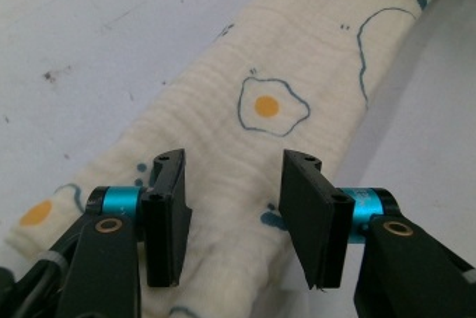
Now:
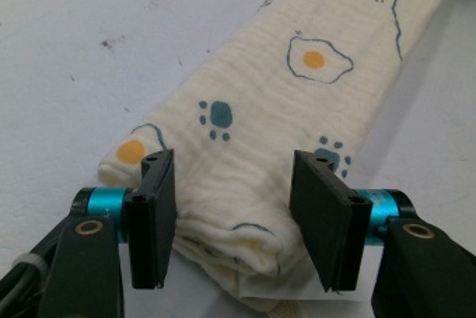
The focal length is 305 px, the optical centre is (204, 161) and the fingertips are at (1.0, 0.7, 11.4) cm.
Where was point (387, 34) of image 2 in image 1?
[349, 69]
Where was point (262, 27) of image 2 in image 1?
[214, 65]
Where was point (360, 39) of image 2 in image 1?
[320, 78]
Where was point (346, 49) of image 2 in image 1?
[304, 91]
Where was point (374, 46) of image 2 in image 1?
[335, 86]
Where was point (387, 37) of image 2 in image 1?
[349, 73]
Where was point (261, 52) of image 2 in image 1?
[210, 98]
